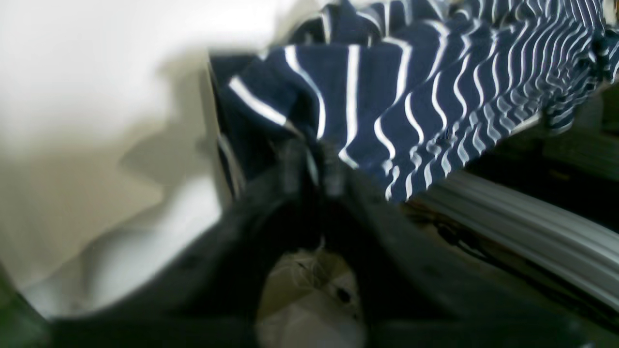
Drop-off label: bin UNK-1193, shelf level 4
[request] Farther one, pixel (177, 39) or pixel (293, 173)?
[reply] pixel (177, 39)
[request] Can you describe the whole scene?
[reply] A crumpled dark navy cloth with white stripes stretches from the centre toward the upper right. Blurry dark gripper parts reach up from the bottom toward it. A pale surface with soft shadows fills the left side, and the lower right is dark and out of focus.
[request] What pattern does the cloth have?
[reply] It has thin white stripes on a dark navy background.
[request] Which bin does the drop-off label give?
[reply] UNK-1193
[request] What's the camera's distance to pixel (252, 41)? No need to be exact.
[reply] about 16 cm
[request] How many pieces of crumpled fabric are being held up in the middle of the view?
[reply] One piece
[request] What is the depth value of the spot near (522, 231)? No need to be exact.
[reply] about 36 cm
